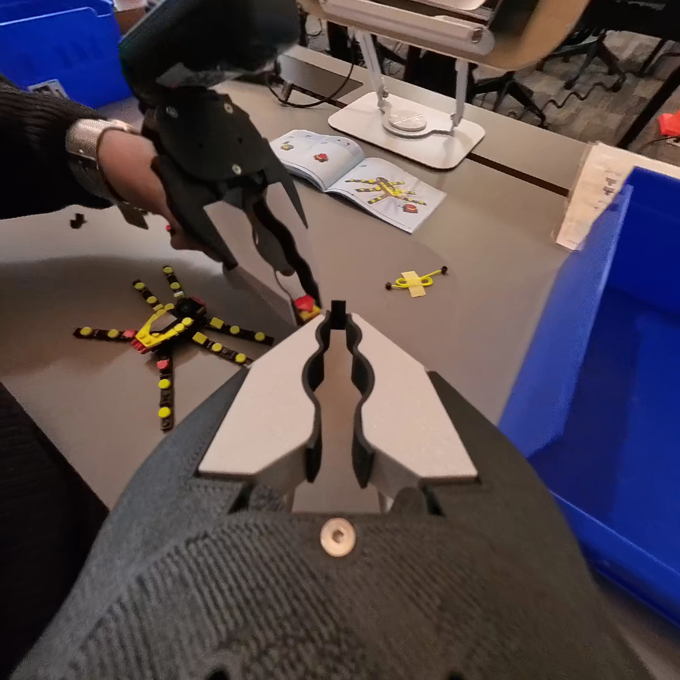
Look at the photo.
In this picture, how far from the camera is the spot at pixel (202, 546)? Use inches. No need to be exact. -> It's about 2 in away.
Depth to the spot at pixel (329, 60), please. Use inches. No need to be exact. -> Close to 24 in.
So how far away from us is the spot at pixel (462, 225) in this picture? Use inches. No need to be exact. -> It's roughly 14 in from the lens.
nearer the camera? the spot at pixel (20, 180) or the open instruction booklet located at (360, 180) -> The spot at pixel (20, 180), by the look of it.
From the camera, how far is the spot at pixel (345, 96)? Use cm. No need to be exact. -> I'd say 52 cm.
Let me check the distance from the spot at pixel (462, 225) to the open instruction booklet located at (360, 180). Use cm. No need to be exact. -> Roughly 14 cm.
